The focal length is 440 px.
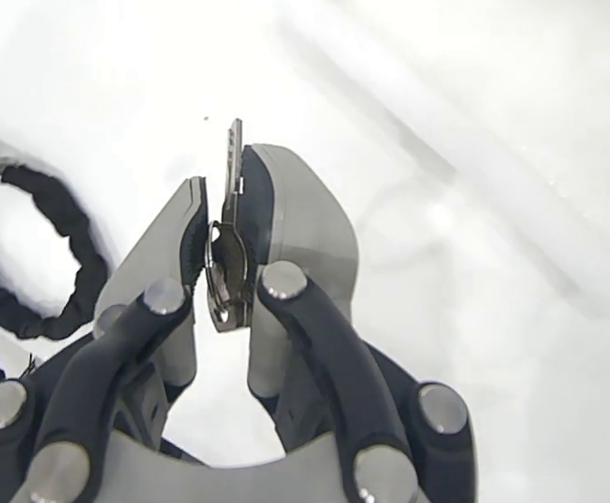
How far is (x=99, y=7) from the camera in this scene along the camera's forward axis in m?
0.257

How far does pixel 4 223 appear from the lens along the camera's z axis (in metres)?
0.362

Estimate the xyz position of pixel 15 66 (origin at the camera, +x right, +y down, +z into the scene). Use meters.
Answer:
(-0.226, -0.141, 0.289)

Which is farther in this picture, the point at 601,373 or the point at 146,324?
the point at 601,373

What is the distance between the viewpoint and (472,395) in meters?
0.325

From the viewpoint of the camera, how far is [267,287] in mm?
84

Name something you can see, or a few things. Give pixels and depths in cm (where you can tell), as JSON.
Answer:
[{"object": "silver key", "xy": [227, 226]}, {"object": "shallow white tray", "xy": [544, 17], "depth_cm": 20.5}]

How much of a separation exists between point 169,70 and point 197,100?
0.028m

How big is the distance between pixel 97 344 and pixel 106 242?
295 mm

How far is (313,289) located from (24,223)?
14.62 inches

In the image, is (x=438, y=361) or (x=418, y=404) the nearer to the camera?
(x=418, y=404)

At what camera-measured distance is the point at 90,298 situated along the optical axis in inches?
13.62

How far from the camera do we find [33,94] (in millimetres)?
297

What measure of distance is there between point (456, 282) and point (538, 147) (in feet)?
0.319

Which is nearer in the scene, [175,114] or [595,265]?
[595,265]

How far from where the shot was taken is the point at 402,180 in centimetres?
26.9

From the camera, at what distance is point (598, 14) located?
7.89 inches

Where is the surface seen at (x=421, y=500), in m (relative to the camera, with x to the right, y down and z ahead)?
(0.016, 0.035, 0.069)
